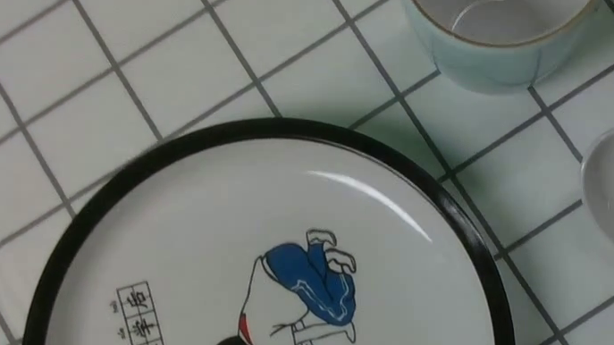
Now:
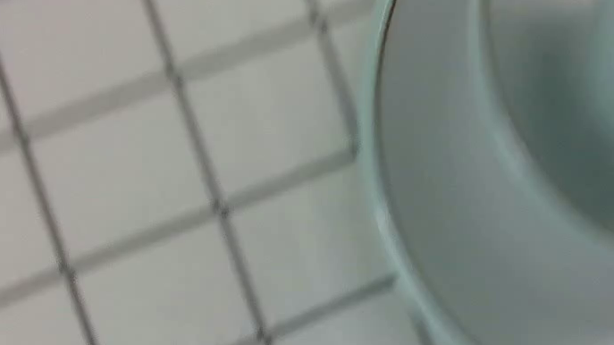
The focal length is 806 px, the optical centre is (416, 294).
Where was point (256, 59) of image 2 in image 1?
out of view
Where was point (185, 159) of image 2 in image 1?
out of view
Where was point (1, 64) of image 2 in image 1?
out of view
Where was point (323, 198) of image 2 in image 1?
out of view
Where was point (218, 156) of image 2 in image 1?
out of view
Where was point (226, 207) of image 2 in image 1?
out of view
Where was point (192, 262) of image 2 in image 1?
out of view
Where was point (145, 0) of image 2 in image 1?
out of view
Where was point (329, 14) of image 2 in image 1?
out of view
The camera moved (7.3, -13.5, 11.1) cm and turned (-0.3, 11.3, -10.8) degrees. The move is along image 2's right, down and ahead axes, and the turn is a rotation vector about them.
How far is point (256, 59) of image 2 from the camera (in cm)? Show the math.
Match in image 1: out of view, so can't triangulate
Estimated depth ≈ 24.6 cm
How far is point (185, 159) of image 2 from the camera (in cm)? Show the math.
Match in image 1: out of view, so can't triangulate
Estimated depth ≈ 24.4 cm
